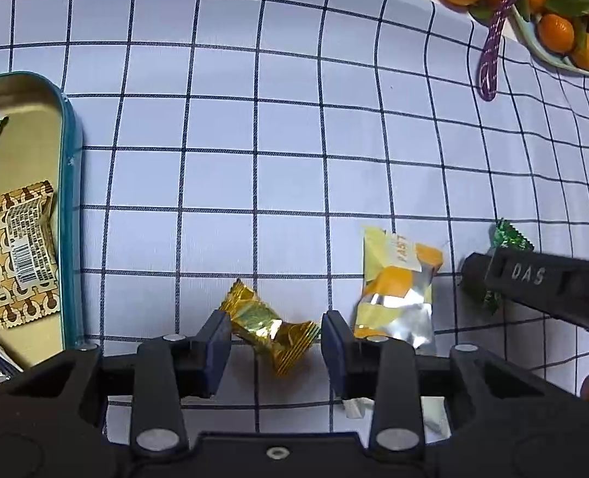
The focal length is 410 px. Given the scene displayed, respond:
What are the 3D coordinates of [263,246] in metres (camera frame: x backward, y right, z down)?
(-0.219, -0.017, 0.004)

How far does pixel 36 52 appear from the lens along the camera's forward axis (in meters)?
0.20

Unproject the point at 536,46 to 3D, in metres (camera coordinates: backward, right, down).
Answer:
(-0.289, 0.220, -0.170)

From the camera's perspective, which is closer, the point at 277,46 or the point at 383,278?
the point at 383,278

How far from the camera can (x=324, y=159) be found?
0.24 metres

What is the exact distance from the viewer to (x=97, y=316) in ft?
0.63

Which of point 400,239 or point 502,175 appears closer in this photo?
point 400,239

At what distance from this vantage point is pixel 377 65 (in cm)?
25.7

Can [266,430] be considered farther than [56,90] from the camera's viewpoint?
Yes

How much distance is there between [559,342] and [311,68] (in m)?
0.26

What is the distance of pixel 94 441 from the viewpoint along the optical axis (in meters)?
0.06

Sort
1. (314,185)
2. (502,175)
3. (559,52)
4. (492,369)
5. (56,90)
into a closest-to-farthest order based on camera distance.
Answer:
1. (492,369)
2. (56,90)
3. (314,185)
4. (502,175)
5. (559,52)

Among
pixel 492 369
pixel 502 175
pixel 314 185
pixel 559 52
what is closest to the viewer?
pixel 492 369

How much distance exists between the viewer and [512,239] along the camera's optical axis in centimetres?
24.3

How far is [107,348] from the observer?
0.628ft

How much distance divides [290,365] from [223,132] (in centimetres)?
13.4

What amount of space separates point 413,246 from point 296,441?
189 millimetres

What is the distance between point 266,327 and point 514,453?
0.493 feet

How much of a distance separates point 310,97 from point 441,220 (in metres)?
0.11

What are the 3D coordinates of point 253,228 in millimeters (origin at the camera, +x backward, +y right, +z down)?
(-219, -22, -6)

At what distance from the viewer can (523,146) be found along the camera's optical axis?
0.27 m

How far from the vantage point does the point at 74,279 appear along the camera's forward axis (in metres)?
0.17

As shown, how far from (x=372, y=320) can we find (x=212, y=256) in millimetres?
90
